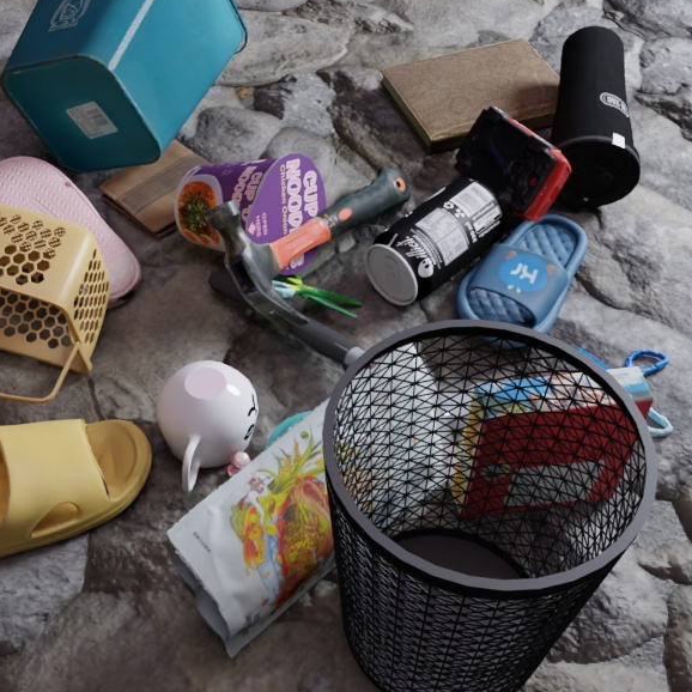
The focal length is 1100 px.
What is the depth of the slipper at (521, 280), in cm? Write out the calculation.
Edge pixels: (548, 214), (500, 321)
Physical size parallel to the image plane ≈ 12.1 cm
Size in pixels = √((548 - 500)² + (321 - 214)²) = 117 px
Distance = focal length · physical size / size in pixels = 1100 · 12.1 / 117 = 113.8 cm
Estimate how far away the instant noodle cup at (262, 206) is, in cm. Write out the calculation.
Edge pixels: (175, 215), (324, 187)
Physical size parallel to the image plane ≈ 15.5 cm
Size in pixels = √((324 - 175)² + (215 - 187)²) = 152 px
Distance = focal length · physical size / size in pixels = 1100 · 15.5 / 152 = 112.2 cm
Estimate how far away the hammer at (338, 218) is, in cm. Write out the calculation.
Edge pixels: (208, 224), (406, 182)
Physical size parallel to the image plane ≈ 20.4 cm
Size in pixels = √((406 - 208)² + (224 - 182)²) = 202 px
Distance = focal length · physical size / size in pixels = 1100 · 20.4 / 202 = 111.1 cm
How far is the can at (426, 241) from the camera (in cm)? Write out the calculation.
Edge pixels: (373, 287), (495, 197)
Physical size parallel to the image plane ≈ 15.7 cm
Size in pixels = √((495 - 373)² + (287 - 197)²) = 152 px
Distance = focal length · physical size / size in pixels = 1100 · 15.7 / 152 = 113.6 cm
